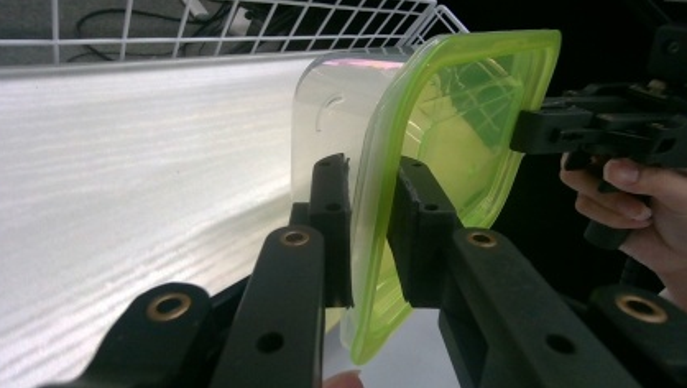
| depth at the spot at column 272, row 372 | 47 mm. |
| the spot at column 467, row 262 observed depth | 71 mm. |
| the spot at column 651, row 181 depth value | 191 mm. |
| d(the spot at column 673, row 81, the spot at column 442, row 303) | 235 mm. |
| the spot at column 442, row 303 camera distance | 85 mm. |
